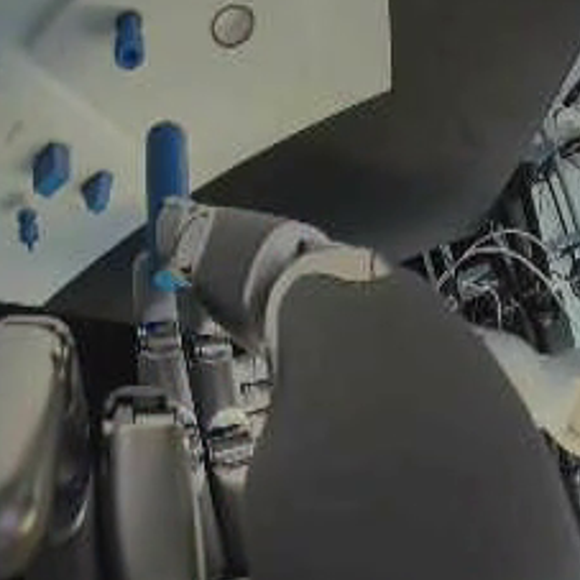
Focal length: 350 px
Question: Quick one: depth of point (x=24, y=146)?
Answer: 162 millimetres

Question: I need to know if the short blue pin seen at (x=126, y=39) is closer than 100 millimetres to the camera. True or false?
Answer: false

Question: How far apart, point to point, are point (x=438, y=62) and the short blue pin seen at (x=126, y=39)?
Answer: 210 millimetres

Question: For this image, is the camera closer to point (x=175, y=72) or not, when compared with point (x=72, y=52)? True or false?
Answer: false

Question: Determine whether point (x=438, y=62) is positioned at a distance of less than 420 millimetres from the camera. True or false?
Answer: true

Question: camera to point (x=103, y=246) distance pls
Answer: 293 millimetres

